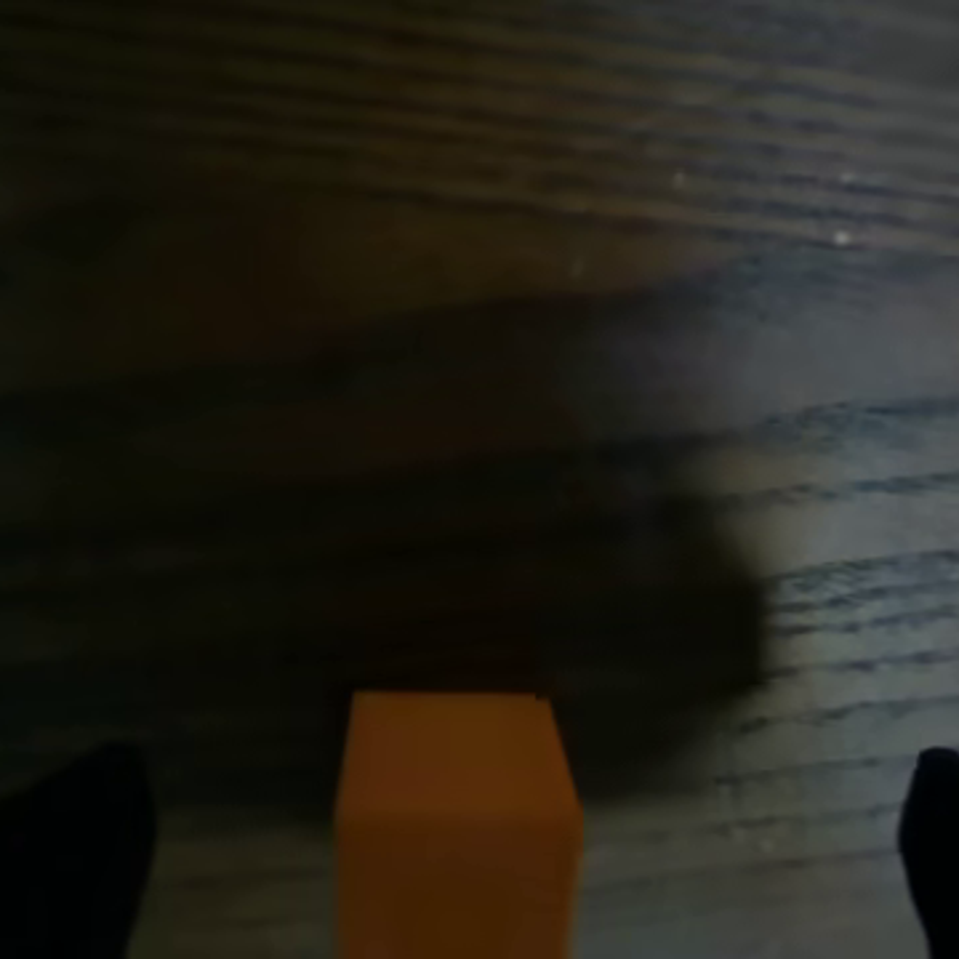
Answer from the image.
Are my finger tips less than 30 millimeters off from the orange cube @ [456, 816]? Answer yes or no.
yes

